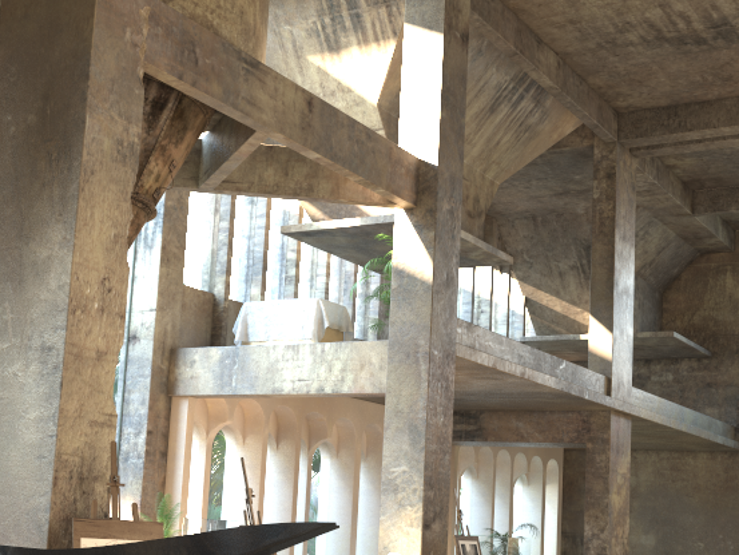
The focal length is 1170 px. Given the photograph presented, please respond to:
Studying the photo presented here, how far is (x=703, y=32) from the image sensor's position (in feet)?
60.9

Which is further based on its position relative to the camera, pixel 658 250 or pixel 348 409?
pixel 658 250

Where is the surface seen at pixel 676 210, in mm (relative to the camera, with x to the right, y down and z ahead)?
(6757, -1448, 26391)

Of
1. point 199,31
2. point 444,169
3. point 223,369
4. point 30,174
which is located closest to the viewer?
point 30,174

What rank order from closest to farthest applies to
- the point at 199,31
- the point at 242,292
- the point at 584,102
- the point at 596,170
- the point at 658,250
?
the point at 199,31, the point at 584,102, the point at 596,170, the point at 658,250, the point at 242,292

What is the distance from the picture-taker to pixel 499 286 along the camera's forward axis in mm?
28238

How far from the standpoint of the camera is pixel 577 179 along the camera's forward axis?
80.3ft

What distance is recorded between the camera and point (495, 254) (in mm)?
19793

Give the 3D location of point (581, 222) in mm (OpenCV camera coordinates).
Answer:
(4792, -1218, 26973)

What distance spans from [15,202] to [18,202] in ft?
0.10

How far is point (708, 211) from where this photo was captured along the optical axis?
26.5m

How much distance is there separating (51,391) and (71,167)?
5.59 feet

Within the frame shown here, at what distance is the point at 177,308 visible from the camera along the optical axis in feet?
58.0

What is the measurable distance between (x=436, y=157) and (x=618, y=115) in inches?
310

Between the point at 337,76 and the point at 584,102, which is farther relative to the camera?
the point at 584,102

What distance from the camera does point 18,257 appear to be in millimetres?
8988

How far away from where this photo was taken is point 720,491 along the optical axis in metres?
28.7

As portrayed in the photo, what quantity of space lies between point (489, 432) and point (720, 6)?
28.4ft

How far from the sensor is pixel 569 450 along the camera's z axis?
30840mm

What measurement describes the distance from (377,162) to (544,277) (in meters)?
14.5

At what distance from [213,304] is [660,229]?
13.0 m

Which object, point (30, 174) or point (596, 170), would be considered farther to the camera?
point (596, 170)

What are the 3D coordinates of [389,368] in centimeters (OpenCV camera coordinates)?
(25, 117, 1505)
